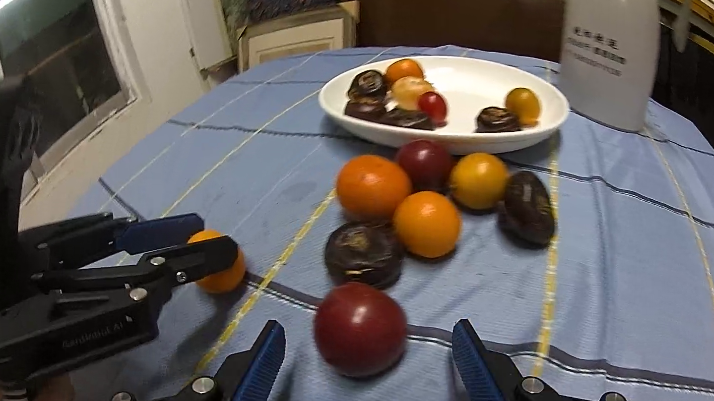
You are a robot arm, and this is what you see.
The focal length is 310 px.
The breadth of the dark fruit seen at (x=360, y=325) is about 0.04 m.
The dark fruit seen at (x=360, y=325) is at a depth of 0.11 m.
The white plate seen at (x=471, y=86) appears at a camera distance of 0.33 m.
